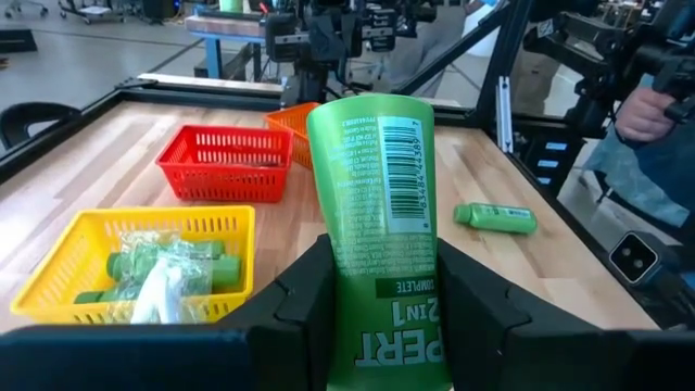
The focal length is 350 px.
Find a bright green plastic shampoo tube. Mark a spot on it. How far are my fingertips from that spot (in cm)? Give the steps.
Where the fingertips would meet: pixel (382, 260), depth ≈ 11.0 cm
Bright green plastic shampoo tube: pixel (374, 186), depth ≈ 8.3 cm
Forward = object depth - fingertip depth = 8.3 - 11.0 = -2.7 cm
Right of the fingertips ≈ -0.4 cm
Down from the fingertips ≈ -2.2 cm
Distance = √(forward² + right² + down²) = √((-2.7)² + (-0.4)² + (-2.2)²) = 3.5 cm
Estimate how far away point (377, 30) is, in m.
0.511
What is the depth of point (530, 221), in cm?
44.7
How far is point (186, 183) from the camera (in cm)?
42.9
